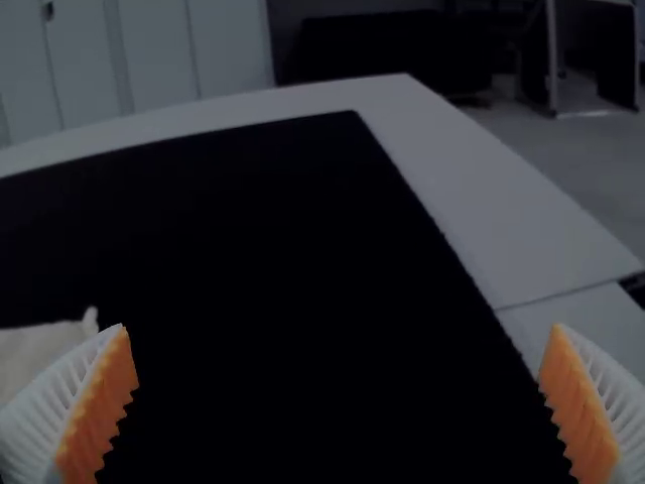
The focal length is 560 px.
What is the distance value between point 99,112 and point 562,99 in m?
3.136

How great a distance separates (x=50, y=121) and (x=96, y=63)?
524 mm

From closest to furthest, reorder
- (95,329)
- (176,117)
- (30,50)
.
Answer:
1. (95,329)
2. (176,117)
3. (30,50)

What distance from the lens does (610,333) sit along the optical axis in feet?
1.295

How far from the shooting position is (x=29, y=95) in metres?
3.087

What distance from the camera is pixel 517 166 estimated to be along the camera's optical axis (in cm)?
68.3

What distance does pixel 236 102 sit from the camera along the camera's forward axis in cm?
103.4

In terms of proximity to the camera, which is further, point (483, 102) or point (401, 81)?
point (483, 102)

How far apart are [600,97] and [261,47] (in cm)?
242.1

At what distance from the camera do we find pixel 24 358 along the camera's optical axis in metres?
0.397

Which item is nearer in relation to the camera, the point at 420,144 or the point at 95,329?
the point at 95,329

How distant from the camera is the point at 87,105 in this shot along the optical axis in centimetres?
323.3

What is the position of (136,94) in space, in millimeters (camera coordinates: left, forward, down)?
(1250, 3280, -1022)

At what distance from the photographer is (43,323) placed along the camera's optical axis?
1.451ft

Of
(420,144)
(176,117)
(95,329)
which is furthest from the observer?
(176,117)

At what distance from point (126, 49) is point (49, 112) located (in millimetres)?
692

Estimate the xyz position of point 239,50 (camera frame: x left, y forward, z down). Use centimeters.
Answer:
(56.7, 325.3, -126.1)

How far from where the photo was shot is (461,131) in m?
0.806

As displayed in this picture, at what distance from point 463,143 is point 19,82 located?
3360 millimetres

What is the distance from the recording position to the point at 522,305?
44.0 cm

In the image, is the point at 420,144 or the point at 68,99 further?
the point at 68,99

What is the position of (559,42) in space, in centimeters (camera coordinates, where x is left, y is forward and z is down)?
(-147.5, 304.8, -134.4)

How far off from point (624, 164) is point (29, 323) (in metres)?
2.778
